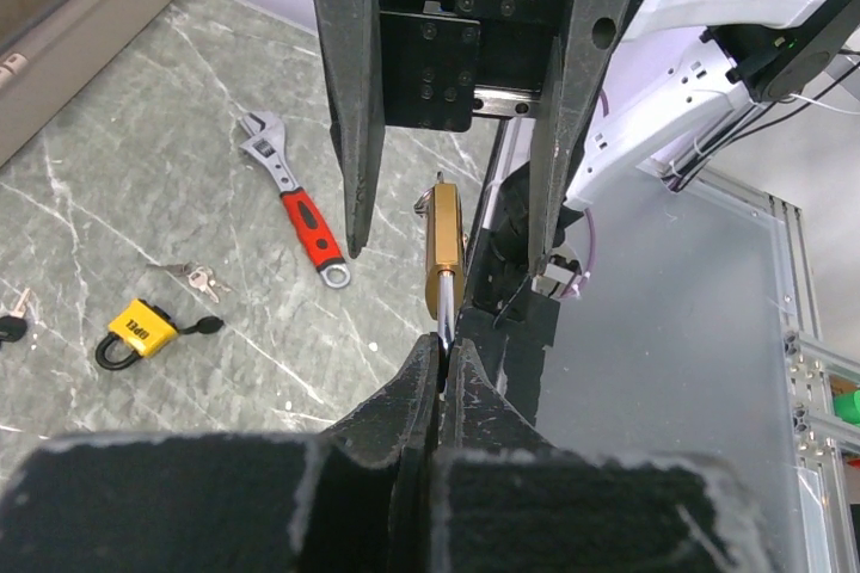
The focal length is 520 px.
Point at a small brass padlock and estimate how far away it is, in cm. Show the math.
Pixel: (143, 328)
Edge pixels: (142, 300), (161, 347)
Apparent size = sqrt((161 - 142)^2 + (347 - 300)^2) = 51 px
Actual size ≈ 4.7 cm
Distance from the camera = focal length * actual size / apparent size = 520 * 4.7 / 51 = 47.9 cm
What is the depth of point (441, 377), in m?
0.115
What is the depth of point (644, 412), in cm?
64.2
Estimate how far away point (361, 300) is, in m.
0.583
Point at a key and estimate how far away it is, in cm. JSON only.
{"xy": [10, 325], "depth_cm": 45.2}
